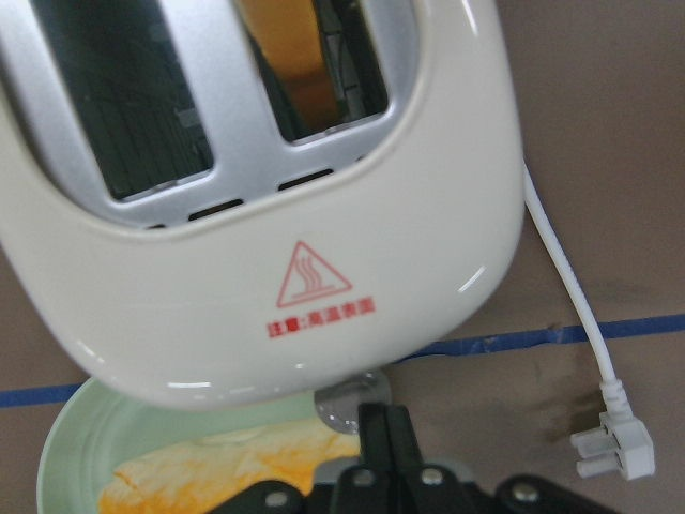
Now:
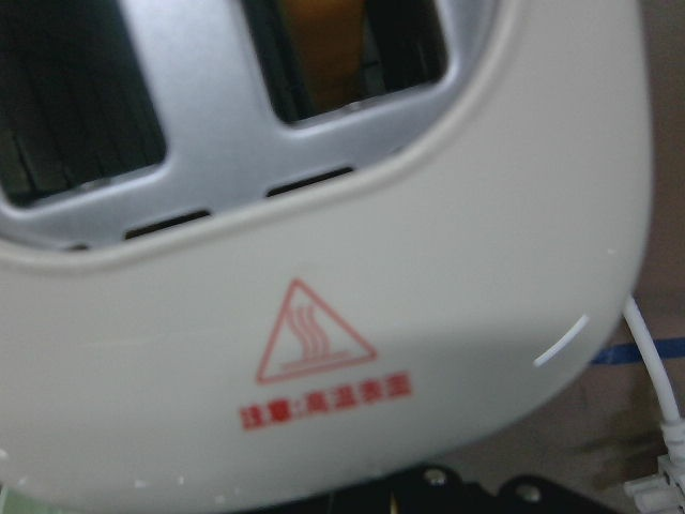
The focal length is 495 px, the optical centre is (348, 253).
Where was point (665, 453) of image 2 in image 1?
[604, 410]
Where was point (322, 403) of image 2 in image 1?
[319, 318]
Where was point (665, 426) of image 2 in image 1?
[603, 386]
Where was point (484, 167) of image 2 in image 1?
[413, 166]
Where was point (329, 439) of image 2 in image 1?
[323, 344]
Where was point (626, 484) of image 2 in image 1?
[572, 436]
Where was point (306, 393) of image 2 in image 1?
[308, 312]
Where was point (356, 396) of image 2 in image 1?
[340, 314]
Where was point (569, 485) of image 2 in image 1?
[527, 441]
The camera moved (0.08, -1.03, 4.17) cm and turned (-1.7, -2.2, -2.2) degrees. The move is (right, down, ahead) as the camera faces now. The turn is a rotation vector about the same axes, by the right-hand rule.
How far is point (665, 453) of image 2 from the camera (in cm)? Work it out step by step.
Same point in image 1: (604, 410)
Lens distortion: small
With the camera's turn undone = (604, 410) rotated by (1.7, 2.2, 2.2) degrees = (620, 407)
Parallax in y = 407 − 453 = -46 px
Pixels from centre = 407 − 253 = 154 px
Depth = (focal length × move down − pixels from centre × move ahead) ÷ parallax = (495 × (-1.03) − 154 × 4.17) ÷ (-46) = (-509.85 − 642.18) ÷ (-46) = -1152.03 ÷ (-46) = 25.0 cm
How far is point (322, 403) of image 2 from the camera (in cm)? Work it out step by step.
Same point in image 1: (319, 318)
Lens distortion: small
With the camera's turn undone = (319, 318) rotated by (1.7, 2.2, 2.2) degrees = (336, 302)
Parallax in y = 302 − 403 = -101 px
Pixels from centre = 302 − 253 = 49 px
Depth = (focal length × move down − pixels from centre × move ahead) ÷ parallax = (495 × (-1.03) − 49 × 4.17) ÷ (-101) = (-509.85 − 204.33) ÷ (-101) = -714.18 ÷ (-101) = 7.1 cm
